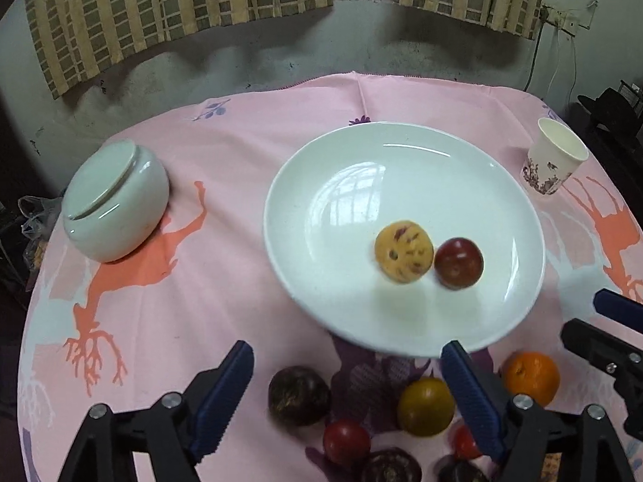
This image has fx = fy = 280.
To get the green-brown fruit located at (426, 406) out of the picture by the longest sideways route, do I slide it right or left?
Left.
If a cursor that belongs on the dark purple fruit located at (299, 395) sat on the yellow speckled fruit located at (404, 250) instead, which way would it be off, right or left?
Right.
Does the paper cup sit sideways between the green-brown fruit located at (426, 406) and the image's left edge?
No.
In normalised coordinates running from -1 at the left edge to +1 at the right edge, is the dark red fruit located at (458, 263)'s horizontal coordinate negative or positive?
Positive.
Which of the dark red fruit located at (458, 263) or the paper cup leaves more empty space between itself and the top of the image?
The dark red fruit.
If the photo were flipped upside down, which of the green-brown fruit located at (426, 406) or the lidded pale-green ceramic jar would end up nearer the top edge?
The green-brown fruit.
